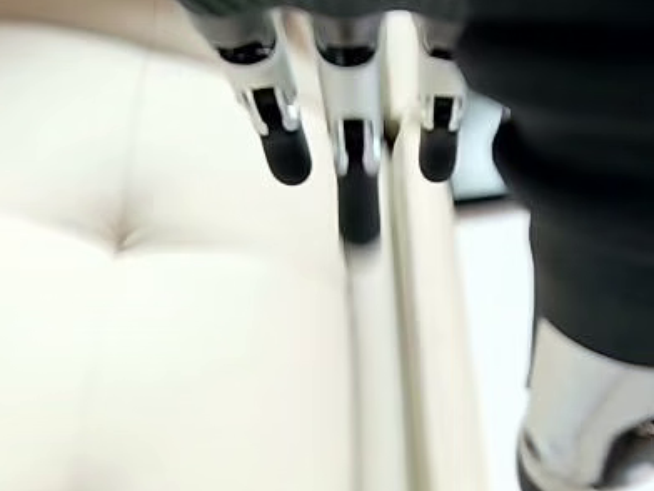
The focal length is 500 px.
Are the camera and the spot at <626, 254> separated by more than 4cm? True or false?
true
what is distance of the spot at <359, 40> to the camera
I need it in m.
It's 0.142m away.
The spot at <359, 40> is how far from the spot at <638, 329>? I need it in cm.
About 10.4cm apart.
